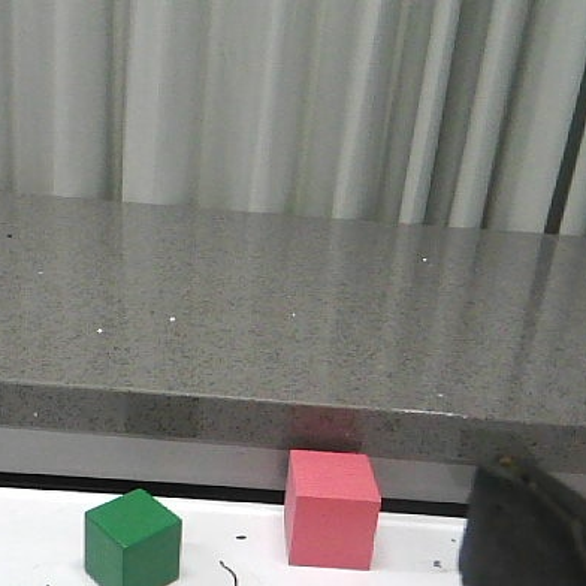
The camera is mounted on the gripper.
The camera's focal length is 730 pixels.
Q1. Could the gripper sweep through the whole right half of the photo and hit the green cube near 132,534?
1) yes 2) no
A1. 2

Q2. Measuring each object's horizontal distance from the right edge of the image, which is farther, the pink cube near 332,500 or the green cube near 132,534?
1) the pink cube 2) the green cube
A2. 2

